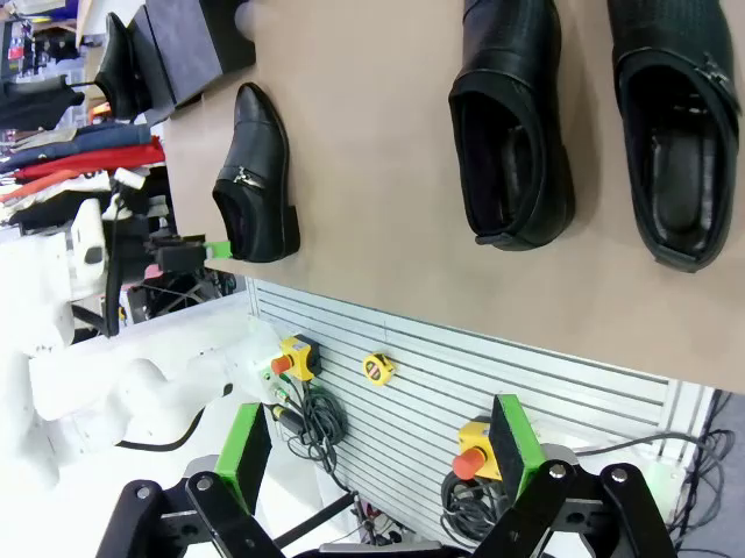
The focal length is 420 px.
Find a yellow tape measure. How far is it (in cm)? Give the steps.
Position in the image: (376, 366)
Endpoints: (366, 356), (389, 379)
Span in the image = √((389 − 366)² + (379 − 356)²) = 33 px
Physical span ≈ 6.1 cm
Distance = focal length × physical span ÷ span in the image = 420 × 6.1 ÷ 33 = 77.6 cm
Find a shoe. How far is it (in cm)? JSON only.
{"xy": [681, 215], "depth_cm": 18.7}
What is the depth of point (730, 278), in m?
0.233
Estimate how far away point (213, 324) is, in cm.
209.3
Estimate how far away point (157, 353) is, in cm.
186.7
